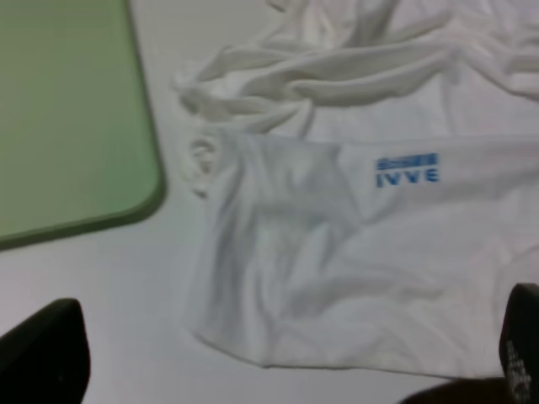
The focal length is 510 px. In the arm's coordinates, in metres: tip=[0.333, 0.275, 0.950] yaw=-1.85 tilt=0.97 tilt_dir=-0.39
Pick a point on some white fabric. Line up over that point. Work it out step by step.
White fabric: pixel (328, 269)
Spot straight below the gripper: below the image
Gap right in the image ~ 0.074 m
Gap up in the image ~ 0.122 m
Image right, in the arm's axes = (cos(yaw), sin(yaw)) = (cos(-1.85), sin(-1.85)) = (-0.276, -0.961)
Image up, in the arm's axes = (-sin(yaw), cos(yaw)) = (0.961, -0.276)
Move = gap right * image right + gap up * image up = 0.074 * (-0.276, -0.961) + 0.122 * (0.961, -0.276) = (0.097, -0.105) m
Target = tip + move = (0.333, 0.275) + (0.097, -0.105) = (0.430, 0.170) m
Distance to move = sqrt(0.097**2 + (-0.105)**2) = 0.143 m
Lined up before the move (within 0.02 m)? 0.143 >= 0.02, so no
